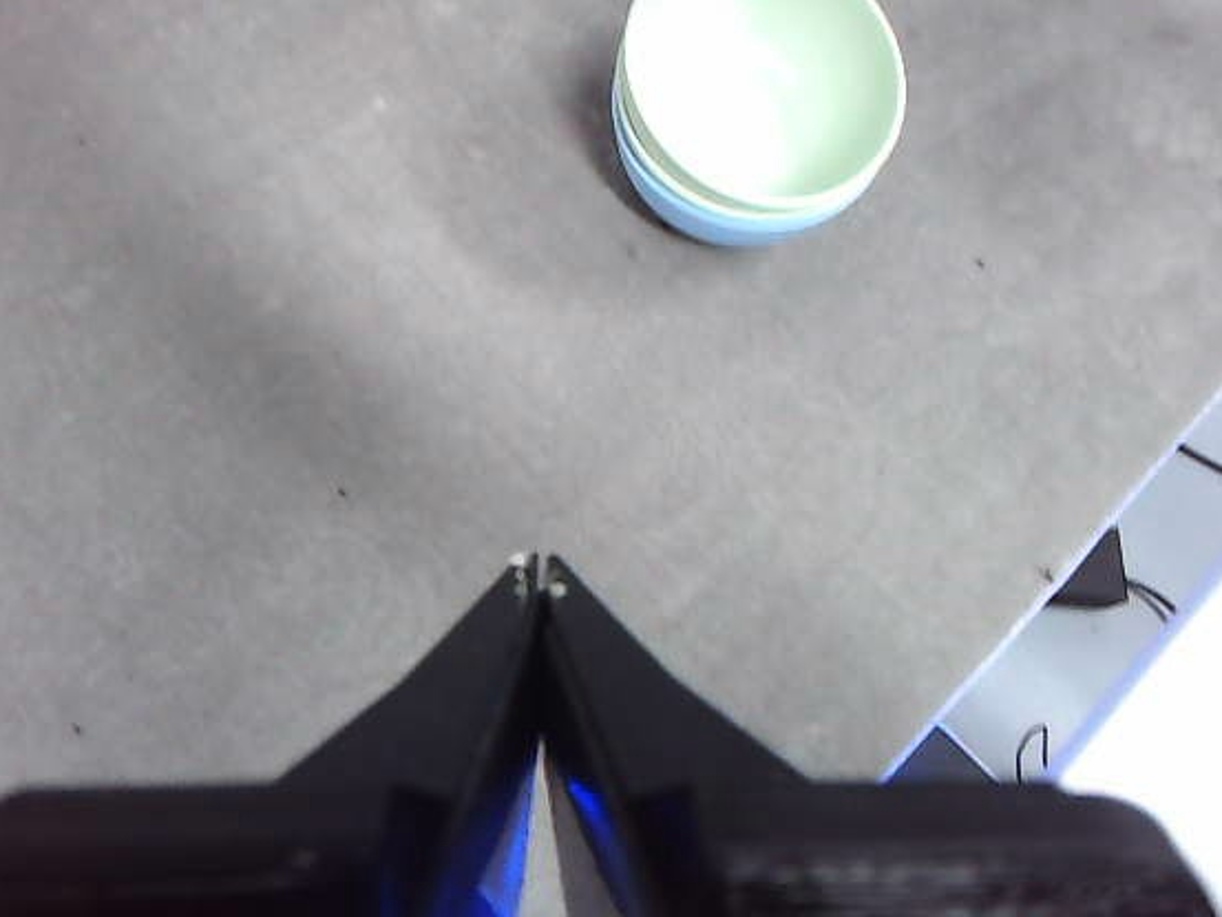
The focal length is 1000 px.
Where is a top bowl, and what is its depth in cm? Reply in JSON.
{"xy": [759, 65], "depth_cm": 54.7}
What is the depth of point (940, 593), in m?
0.468
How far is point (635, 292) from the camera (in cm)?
52.0
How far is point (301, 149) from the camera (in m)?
0.543
